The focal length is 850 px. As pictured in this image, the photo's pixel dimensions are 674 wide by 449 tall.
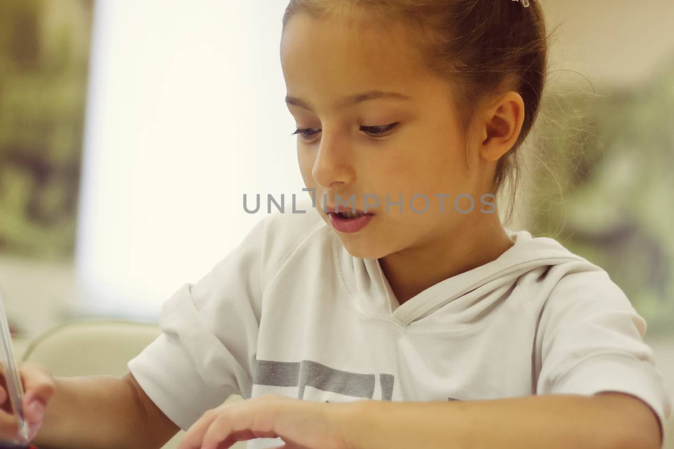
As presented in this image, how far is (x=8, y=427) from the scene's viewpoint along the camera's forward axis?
2.36 ft

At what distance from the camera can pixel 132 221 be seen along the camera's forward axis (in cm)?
275

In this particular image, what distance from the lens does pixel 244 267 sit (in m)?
1.08

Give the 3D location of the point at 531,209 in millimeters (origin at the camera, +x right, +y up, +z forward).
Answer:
(684, 53, 2977)

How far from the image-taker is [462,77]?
926mm

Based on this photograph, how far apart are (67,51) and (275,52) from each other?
68 centimetres

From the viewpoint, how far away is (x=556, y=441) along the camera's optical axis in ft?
2.12

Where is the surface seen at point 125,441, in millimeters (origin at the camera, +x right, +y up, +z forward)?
(-231, -237, 949)

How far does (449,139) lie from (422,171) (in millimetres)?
52

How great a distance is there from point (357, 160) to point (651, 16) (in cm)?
256

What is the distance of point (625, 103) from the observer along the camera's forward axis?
3.04 metres

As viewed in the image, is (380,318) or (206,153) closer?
(380,318)

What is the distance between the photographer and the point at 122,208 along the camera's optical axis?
2.77 meters

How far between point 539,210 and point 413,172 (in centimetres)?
197

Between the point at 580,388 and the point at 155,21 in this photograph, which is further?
the point at 155,21

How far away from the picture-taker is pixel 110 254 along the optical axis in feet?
9.07

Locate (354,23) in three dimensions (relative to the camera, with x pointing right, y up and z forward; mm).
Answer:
(18, 209, 881)

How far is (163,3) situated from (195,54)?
20 centimetres

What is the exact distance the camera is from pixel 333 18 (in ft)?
2.93

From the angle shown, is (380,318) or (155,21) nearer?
(380,318)

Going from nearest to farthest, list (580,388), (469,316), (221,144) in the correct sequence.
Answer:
(580,388) < (469,316) < (221,144)

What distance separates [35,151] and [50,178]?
0.10 m

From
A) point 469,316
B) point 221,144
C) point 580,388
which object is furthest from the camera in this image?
point 221,144
